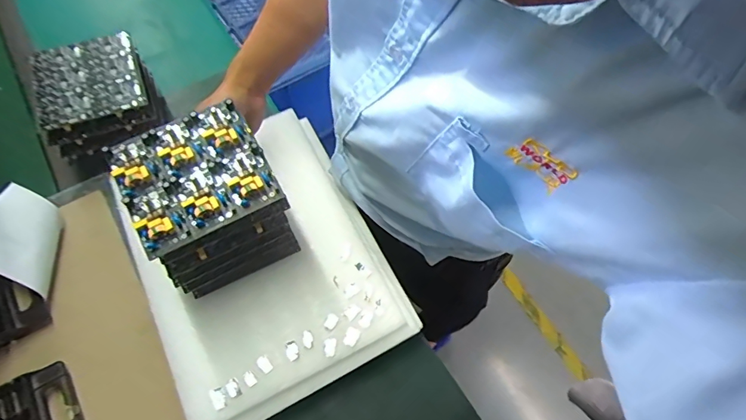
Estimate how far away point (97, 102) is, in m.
0.592
